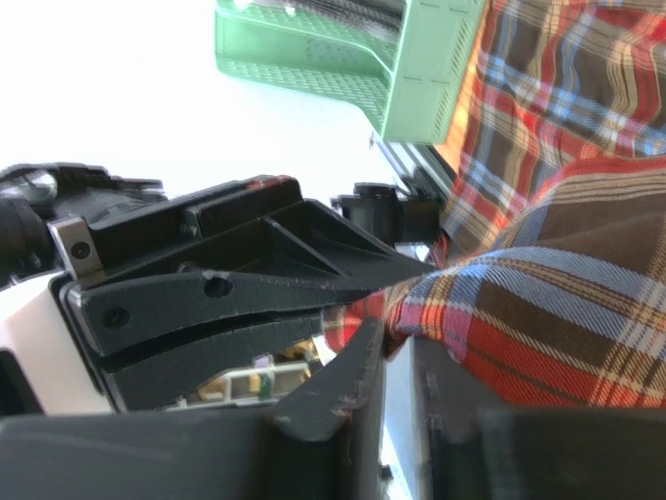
Input: how far is the cloth located at (661, 276) in front of gripper along the direction its pointing
Tell me briefly.
Output: That'd be 1.1 cm.
Input: How far is the cloth located at (661, 276) laterally from where the fingertips are? Tell me briefly.
Output: Estimate: 8.2 cm to the right.
